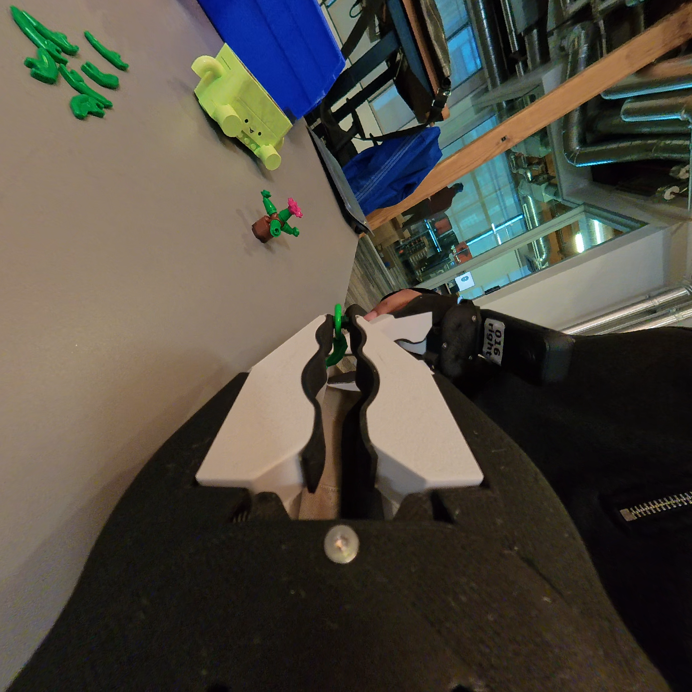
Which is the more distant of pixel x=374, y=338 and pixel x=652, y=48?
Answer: Pixel x=652, y=48.
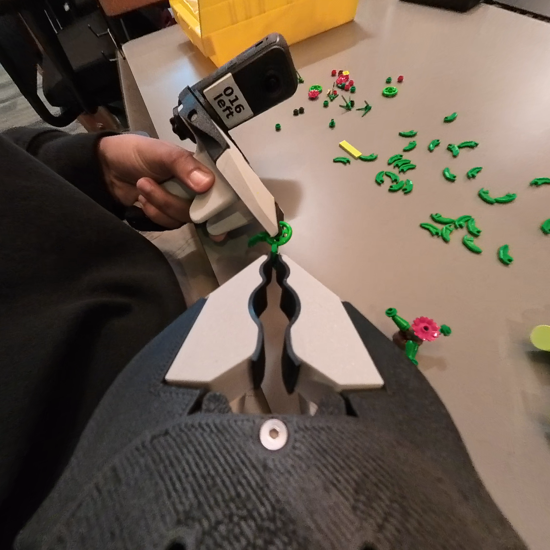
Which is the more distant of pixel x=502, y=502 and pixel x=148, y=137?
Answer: Pixel x=148, y=137.
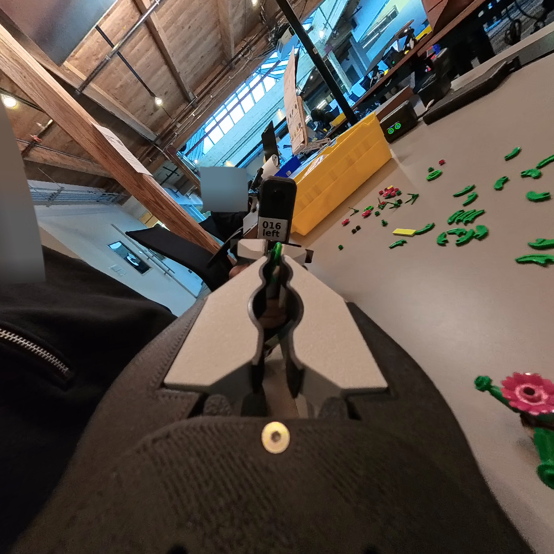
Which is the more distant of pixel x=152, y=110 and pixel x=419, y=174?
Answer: Pixel x=152, y=110.
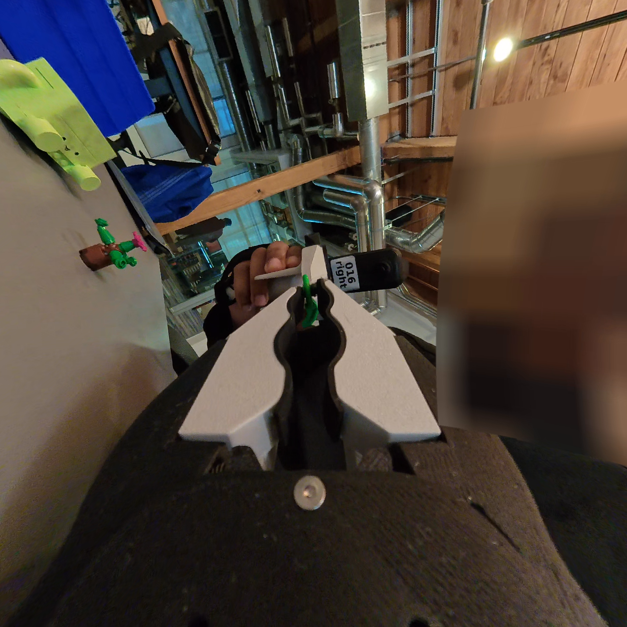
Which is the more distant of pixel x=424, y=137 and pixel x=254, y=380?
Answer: Pixel x=424, y=137.
